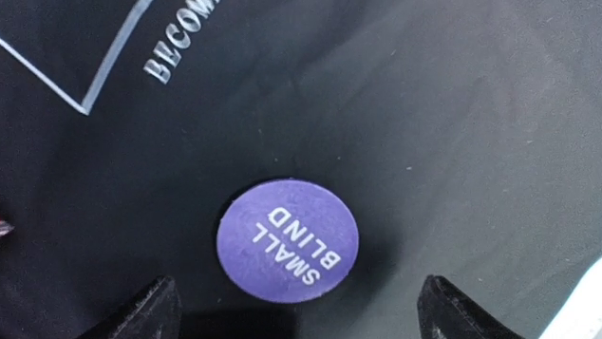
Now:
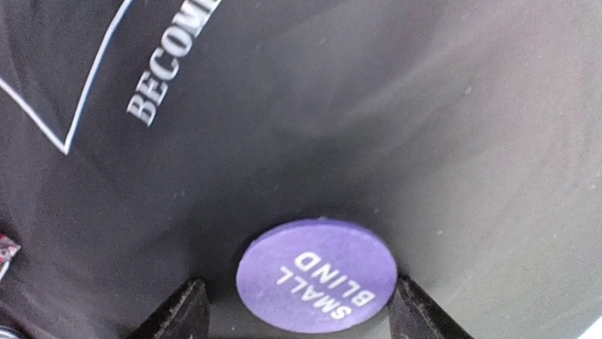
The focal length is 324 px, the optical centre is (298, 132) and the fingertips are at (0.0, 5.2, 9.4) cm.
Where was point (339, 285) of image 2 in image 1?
[308, 244]
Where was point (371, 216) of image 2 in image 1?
[333, 171]
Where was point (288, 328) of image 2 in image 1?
[263, 296]
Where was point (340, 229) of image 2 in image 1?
[306, 183]
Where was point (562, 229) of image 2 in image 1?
[510, 184]
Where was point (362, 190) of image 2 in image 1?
[323, 145]
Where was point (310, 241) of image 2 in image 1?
[282, 196]
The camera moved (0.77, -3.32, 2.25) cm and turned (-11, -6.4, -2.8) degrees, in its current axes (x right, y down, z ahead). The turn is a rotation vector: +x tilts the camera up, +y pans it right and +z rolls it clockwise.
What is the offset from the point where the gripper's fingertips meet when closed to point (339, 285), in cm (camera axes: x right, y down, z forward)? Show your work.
Match in image 1: (308, 244)
Lens distortion: too large to triangulate
Depth by eye ≈ 8.5 cm
Right of the camera ≈ 1.2 cm
Down from the camera ≈ 4.4 cm
Offset = (right, down, depth) − fingertips = (1.2, 4.4, 8.5) − (0.0, 5.2, 9.4) = (1.2, -0.8, -0.9) cm
Is that point where the fingertips would close? maybe
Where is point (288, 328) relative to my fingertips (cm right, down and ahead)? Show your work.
Match in image 1: (263, 296)
Lens distortion: too large to triangulate
Depth by eye ≈ 9.2 cm
Right of the camera ≈ -0.3 cm
Down from the camera ≈ 6.4 cm
Offset = (right, down, depth) − fingertips = (-0.3, 6.4, 9.2) − (0.0, 5.2, 9.4) = (-0.3, 1.2, -0.2) cm
Is that point where the fingertips would close? maybe
